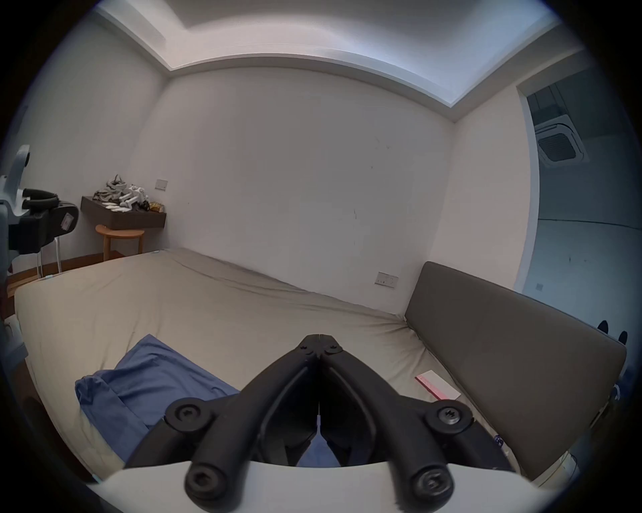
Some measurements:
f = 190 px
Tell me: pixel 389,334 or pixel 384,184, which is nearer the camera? Pixel 389,334
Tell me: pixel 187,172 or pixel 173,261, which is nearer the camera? Pixel 173,261
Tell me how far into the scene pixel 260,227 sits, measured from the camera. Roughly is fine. 136 cm
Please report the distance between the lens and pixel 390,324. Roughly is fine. 122 cm
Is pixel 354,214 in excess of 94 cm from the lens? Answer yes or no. Yes
